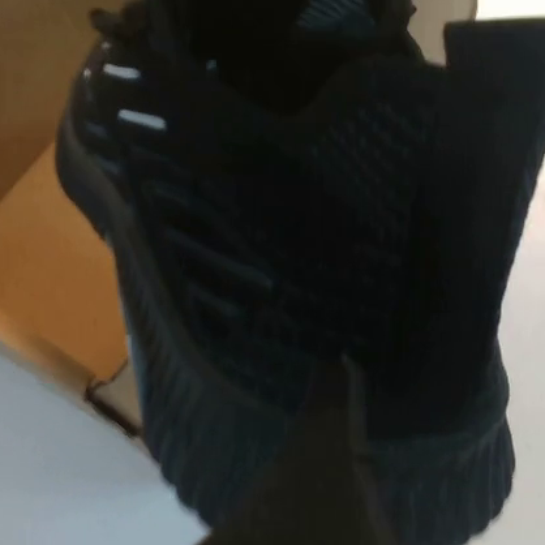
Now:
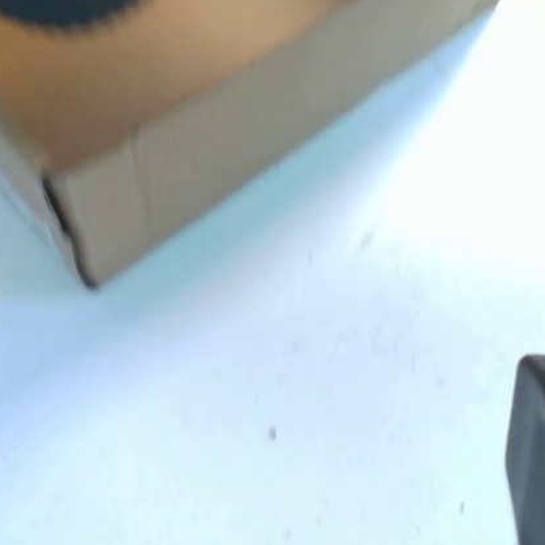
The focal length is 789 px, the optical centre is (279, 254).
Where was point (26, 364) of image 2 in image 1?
out of view
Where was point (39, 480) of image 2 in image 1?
out of view
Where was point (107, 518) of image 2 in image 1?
out of view
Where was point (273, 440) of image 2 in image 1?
out of view
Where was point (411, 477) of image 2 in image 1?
out of view
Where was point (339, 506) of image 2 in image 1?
out of view
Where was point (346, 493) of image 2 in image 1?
out of view
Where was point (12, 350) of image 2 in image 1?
out of view
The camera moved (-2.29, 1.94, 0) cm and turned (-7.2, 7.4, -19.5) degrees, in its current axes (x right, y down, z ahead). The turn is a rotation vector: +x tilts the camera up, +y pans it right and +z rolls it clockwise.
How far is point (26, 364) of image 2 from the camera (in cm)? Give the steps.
Match in image 1: out of view, so can't triangulate
Depth by eye ≈ 40.0 cm
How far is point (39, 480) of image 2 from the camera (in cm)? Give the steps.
Match in image 1: out of view, so can't triangulate
Depth by eye ≈ 37.9 cm
